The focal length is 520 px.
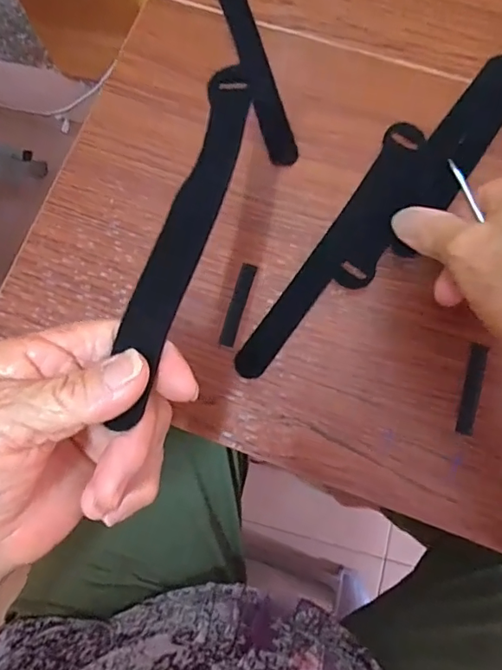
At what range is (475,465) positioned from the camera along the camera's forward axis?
29.8 cm

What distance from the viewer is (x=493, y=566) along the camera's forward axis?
1.317ft

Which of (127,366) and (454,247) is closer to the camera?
(127,366)

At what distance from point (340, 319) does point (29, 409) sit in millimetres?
202

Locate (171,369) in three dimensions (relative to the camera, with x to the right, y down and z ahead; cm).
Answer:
(-3.1, 1.3, 20.3)

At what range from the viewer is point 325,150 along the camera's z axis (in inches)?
13.78

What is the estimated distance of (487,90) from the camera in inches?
13.83

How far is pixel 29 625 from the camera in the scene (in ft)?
1.228

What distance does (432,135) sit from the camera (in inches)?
13.62

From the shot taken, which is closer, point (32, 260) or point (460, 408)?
point (460, 408)

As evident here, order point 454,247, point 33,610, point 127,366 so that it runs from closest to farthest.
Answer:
1. point 127,366
2. point 454,247
3. point 33,610

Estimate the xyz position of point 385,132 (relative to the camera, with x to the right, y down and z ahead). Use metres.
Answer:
(0.091, -0.137, 0.350)

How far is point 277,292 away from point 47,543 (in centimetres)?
18.7

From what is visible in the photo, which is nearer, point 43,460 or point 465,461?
point 43,460

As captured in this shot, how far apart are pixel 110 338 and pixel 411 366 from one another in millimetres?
190

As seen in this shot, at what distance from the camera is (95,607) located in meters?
0.377

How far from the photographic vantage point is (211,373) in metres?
0.317

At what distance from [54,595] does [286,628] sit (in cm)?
17.2

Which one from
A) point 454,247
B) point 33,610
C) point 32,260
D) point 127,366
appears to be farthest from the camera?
point 33,610

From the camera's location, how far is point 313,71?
1.206 feet

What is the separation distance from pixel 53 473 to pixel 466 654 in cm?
35.3

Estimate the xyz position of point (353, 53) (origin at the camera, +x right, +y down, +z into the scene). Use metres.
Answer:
(0.074, -0.203, 0.373)

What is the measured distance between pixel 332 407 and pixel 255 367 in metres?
0.053
